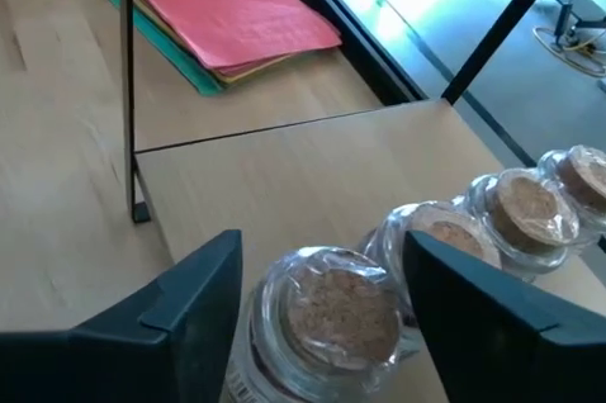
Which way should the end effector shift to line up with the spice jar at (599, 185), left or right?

right

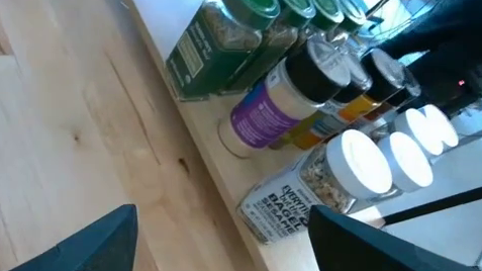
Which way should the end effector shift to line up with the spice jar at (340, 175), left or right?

right

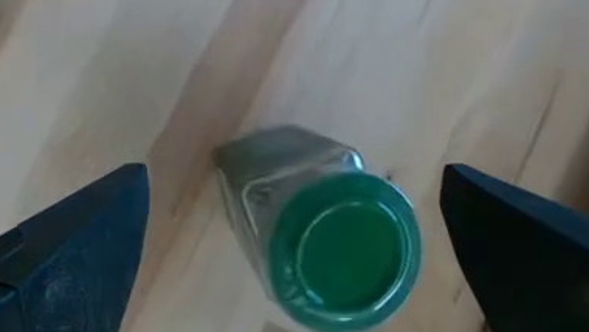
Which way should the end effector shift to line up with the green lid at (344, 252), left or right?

right

